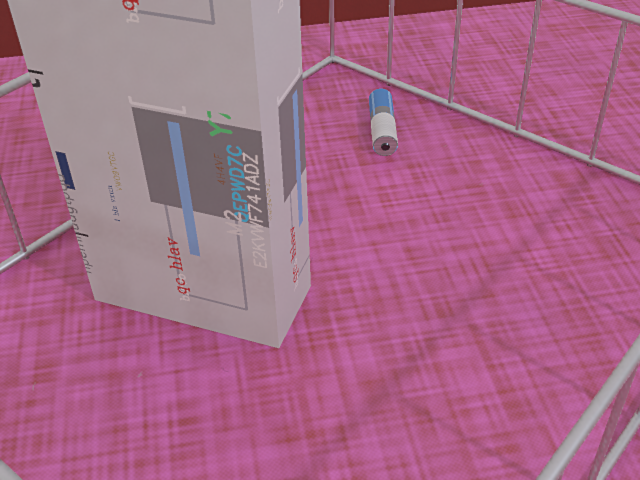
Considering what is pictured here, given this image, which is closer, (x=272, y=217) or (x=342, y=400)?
(x=272, y=217)

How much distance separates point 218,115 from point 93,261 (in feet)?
0.385

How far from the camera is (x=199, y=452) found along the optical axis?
32.8cm

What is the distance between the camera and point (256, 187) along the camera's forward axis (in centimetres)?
30.7

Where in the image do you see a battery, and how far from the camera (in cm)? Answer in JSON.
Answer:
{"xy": [383, 122], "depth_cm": 47.3}

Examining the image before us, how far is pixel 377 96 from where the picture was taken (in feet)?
1.620

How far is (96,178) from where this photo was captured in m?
0.334

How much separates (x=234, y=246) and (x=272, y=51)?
0.281 feet

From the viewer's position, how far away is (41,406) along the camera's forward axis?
0.346 m

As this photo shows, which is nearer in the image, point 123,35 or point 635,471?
point 123,35

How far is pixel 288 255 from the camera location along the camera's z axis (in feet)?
1.149

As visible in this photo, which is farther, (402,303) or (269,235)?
(402,303)

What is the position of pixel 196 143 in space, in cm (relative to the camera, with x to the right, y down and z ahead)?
(-4.5, -3.5, 30.3)

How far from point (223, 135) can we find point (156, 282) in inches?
3.82

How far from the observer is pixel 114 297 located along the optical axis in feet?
1.260

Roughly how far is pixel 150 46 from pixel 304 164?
0.088 meters

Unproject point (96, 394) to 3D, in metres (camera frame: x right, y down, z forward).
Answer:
(-0.095, 0.066, 0.350)

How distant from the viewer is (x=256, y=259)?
13.12 inches
